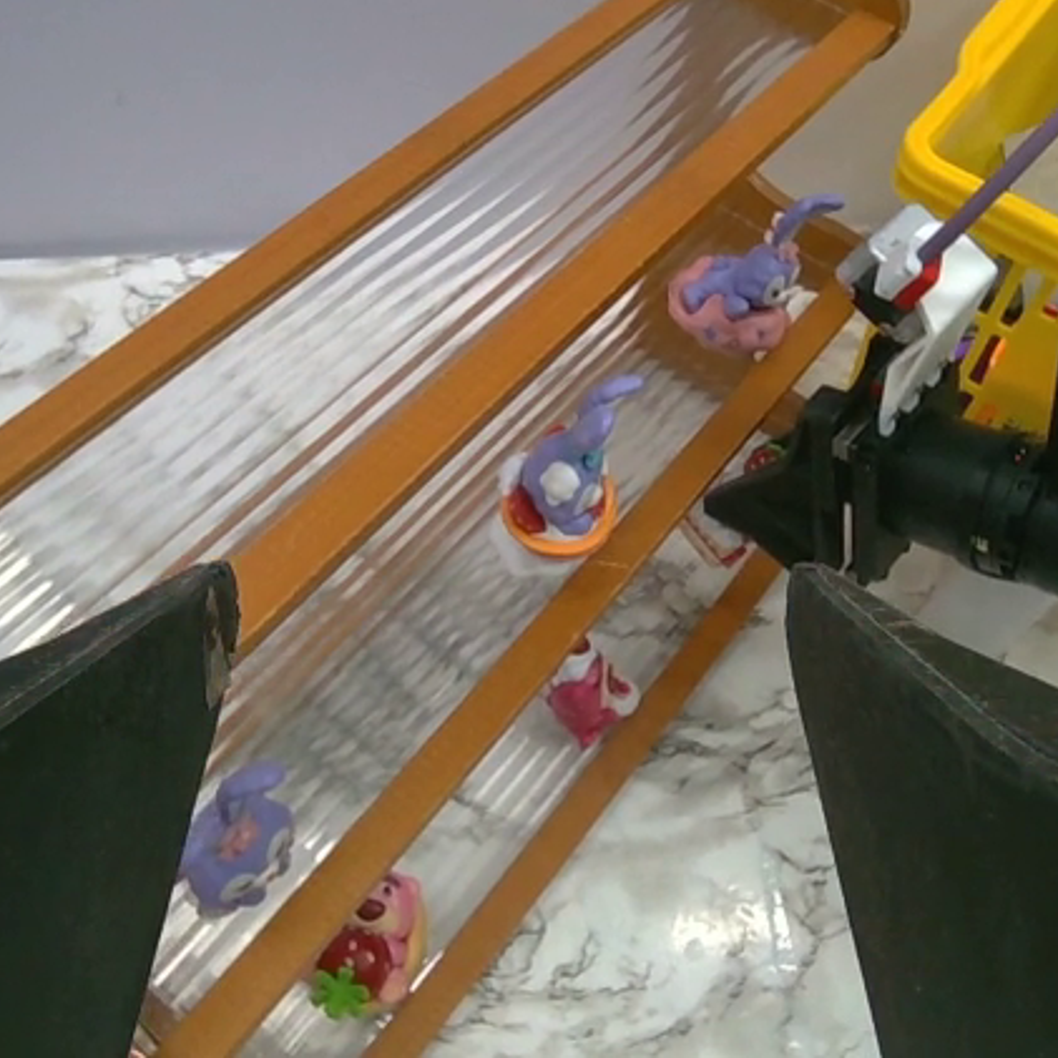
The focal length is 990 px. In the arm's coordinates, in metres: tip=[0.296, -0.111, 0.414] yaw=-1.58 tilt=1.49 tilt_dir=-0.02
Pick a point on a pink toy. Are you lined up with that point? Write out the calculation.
Pink toy: pixel (589, 694)
Spot straight below the gripper: (463, 975)
Error right in the picture ≈ 0.056 m
Error up in the picture ≈ 0.121 m
Picture right, in the arm's axes = (cos(yaw), sin(yaw)) = (cos(-1.58), sin(-1.58)) = (-0.009, -1.000)
Picture up, in the arm's axes = (-sin(yaw), cos(yaw)) = (1.000, -0.009)
Move = error right * picture right + error up * picture up = 0.056 * (-0.009, -1.000) + 0.121 * (1.000, -0.009) = (0.120, -0.057) m
Goal = tip + move = (0.296, -0.111) + (0.120, -0.057) = (0.416, -0.168) m
Length of the move = sqrt(0.120^2 + (-0.057)^2) = 0.133 m
Lined up (within 0.02 m)? 0.133 >= 0.02, so no
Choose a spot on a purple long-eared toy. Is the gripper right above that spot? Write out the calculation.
Purple long-eared toy: pixel (561, 473)
Spot straight below the gripper: (463, 975)
Error right in the picture ≈ 0.026 m
Error up in the picture ≈ 0.138 m
Picture right, in the arm's axes = (cos(yaw), sin(yaw)) = (cos(-1.58), sin(-1.58)) = (-0.009, -1.000)
Picture up, in the arm's axes = (-sin(yaw), cos(yaw)) = (1.000, -0.009)
Move = error right * picture right + error up * picture up = 0.026 * (-0.009, -1.000) + 0.138 * (1.000, -0.009) = (0.138, -0.027) m
Goal = tip + move = (0.296, -0.111) + (0.138, -0.027) = (0.434, -0.138) m
Length of the move = sqrt(0.138^2 + (-0.027)^2) = 0.141 m
Lined up (within 0.02 m)? 0.141 >= 0.02, so no
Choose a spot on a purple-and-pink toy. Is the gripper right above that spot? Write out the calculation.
Purple-and-pink toy: pixel (730, 302)
Spot straight below the gripper: (463, 975)
Error right in the picture ≈ 0.111 m
Error up in the picture ≈ 0.266 m
Picture right, in the arm's axes = (cos(yaw), sin(yaw)) = (cos(-1.58), sin(-1.58)) = (-0.009, -1.000)
Picture up, in the arm's axes = (-sin(yaw), cos(yaw)) = (1.000, -0.009)
Move = error right * picture right + error up * picture up = 0.111 * (-0.009, -1.000) + 0.266 * (1.000, -0.009) = (0.265, -0.113) m
Goal = tip + move = (0.296, -0.111) + (0.265, -0.113) = (0.561, -0.224) m
Length of the move = sqrt(0.265^2 + (-0.113)^2) = 0.288 m
Lined up (within 0.02 m)? 0.288 >= 0.02, so no
